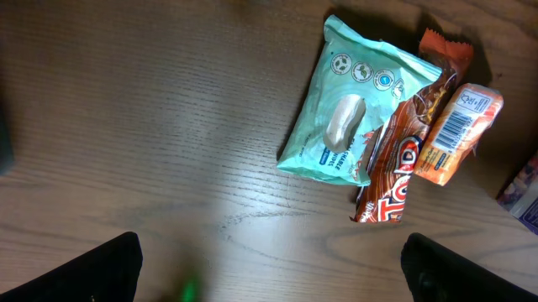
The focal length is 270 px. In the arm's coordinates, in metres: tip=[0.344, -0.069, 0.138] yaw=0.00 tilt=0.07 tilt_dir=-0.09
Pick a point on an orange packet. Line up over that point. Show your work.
Orange packet: at (472, 110)
Going straight down, the gripper lands at: (258, 112)
Gap right in the image ≈ 0.157 m
Gap up in the image ≈ 0.013 m
Image right, in the arm's axes = (cos(yaw), sin(yaw)) = (cos(0.00), sin(0.00)) = (1.000, 0.000)
Image up, in the arm's axes = (-sin(yaw), cos(yaw)) = (0.000, 1.000)
Move = gap right · image right + gap up · image up = 0.157 · (1.000, 0.000) + 0.013 · (0.000, 1.000) = (0.157, 0.013) m
New position = tip + move = (0.344, -0.069) + (0.157, 0.013) = (0.501, -0.056) m
Distance to move = √(0.157² + 0.013²) = 0.158 m
Lined up before moving (within 0.02 m)? 0.158 ≥ 0.02, so no
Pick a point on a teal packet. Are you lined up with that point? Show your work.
Teal packet: at (368, 75)
Going straight down, the gripper lands at: (258, 112)
Gap right in the image ≈ 0.072 m
Gap up in the image ≈ 0.038 m
Image right, in the arm's axes = (cos(yaw), sin(yaw)) = (cos(0.00), sin(0.00)) = (1.000, 0.000)
Image up, in the arm's axes = (-sin(yaw), cos(yaw)) = (0.000, 1.000)
Move = gap right · image right + gap up · image up = 0.072 · (1.000, 0.000) + 0.038 · (0.000, 1.000) = (0.072, 0.038) m
New position = tip + move = (0.344, -0.069) + (0.072, 0.038) = (0.416, -0.031) m
Distance to move = √(0.072² + 0.038²) = 0.081 m
Lined up (within 0.02 m)? 0.081 ≥ 0.02, so no
